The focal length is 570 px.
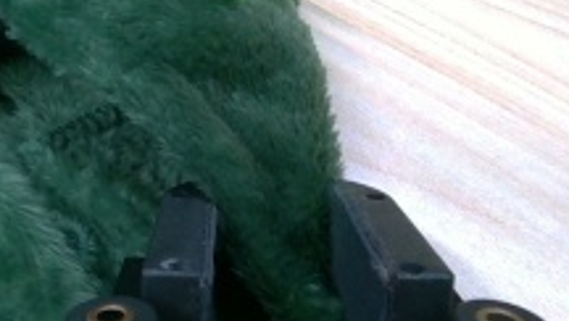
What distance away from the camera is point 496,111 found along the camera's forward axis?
0.473 ft

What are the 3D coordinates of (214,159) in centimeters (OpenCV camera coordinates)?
(-1.1, 0.0, 8.8)

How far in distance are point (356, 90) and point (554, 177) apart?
4.8cm

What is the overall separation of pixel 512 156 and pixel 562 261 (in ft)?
0.09

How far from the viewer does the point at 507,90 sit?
147mm

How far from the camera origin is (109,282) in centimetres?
8.3

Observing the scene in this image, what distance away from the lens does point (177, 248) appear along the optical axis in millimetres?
72

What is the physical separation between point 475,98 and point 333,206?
6.9cm

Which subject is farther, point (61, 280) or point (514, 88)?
point (514, 88)

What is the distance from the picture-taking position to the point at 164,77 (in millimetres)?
89

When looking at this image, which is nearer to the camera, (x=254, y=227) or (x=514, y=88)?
(x=254, y=227)

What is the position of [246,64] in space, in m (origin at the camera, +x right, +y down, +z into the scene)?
(-0.007, -0.016, 0.097)

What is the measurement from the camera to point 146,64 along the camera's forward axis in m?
0.09

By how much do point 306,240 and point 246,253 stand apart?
0.01m

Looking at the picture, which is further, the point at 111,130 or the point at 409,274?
the point at 111,130

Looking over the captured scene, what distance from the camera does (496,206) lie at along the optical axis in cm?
13.1

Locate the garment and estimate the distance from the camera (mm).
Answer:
(54,172), 88 mm

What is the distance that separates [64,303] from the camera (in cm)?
7.8
